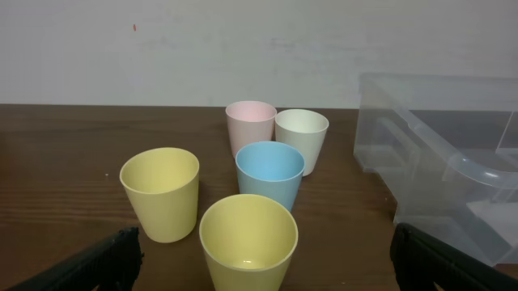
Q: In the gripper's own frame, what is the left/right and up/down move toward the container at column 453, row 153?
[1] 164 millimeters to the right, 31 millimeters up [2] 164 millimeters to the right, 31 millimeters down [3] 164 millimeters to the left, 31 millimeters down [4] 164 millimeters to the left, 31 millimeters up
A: 2
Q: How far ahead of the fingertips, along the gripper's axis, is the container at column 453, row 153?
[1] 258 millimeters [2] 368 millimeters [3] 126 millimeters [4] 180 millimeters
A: 3
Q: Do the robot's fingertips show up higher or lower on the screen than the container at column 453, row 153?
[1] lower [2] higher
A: 1
